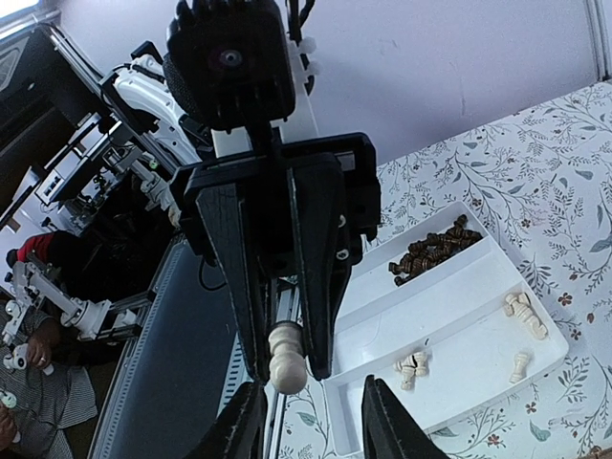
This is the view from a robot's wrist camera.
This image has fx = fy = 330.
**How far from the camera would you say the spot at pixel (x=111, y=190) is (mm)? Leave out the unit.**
3298

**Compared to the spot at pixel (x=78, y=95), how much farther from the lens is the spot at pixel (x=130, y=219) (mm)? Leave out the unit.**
2688

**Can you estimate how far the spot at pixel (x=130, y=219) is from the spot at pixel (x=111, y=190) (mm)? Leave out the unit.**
422

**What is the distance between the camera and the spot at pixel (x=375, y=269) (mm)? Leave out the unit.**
482

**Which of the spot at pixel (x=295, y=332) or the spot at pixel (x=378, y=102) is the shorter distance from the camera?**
spot at pixel (x=295, y=332)

